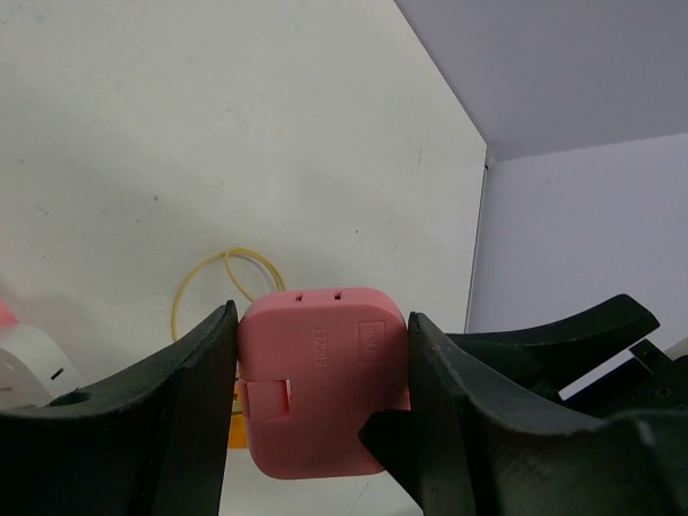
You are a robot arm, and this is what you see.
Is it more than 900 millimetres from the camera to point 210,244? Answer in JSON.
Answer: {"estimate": false}
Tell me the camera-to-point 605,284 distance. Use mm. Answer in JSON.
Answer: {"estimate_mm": 758}
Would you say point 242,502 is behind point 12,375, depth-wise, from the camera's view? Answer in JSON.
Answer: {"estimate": true}
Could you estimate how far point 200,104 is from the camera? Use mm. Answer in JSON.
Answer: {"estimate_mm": 374}
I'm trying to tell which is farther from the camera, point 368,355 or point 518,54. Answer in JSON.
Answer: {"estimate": "point 518,54"}
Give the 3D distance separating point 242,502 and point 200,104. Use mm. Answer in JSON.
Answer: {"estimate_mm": 353}
